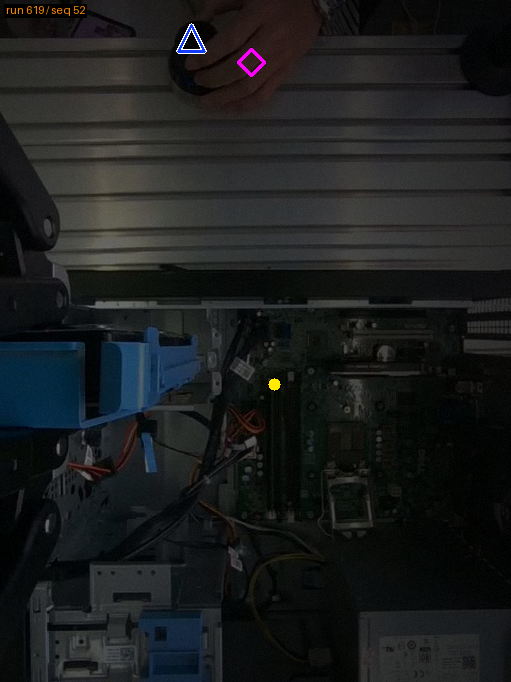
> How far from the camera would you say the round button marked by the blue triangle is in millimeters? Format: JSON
{"estimate_mm": 416}
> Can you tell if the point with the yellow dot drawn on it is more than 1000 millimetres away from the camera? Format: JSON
{"estimate": false}
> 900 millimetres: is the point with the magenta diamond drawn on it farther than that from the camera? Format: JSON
{"estimate": false}
